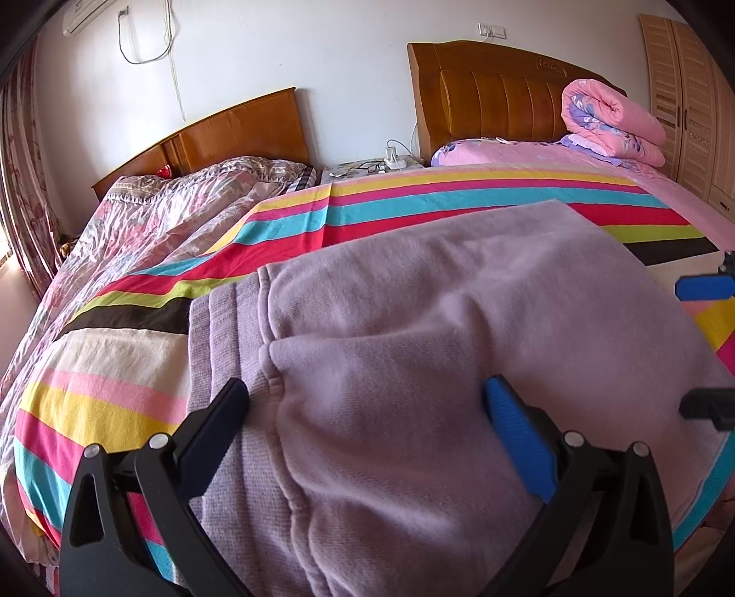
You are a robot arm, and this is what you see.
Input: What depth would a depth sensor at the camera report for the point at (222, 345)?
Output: Roughly 13.0 cm
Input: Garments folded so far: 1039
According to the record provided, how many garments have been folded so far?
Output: 1039 garments
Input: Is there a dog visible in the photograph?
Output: No, there is not.
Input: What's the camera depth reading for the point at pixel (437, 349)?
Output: Roughly 11.1 cm
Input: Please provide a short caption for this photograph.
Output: Folded garment on a striped bedspread
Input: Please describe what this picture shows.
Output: A gripper is positioned over a folded, pale purple piece of fabric on a multicoloured striped cover, with wooden headboards, bedding and a wardrobe in the background.
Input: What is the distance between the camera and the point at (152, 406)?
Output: Roughly 15.8 cm
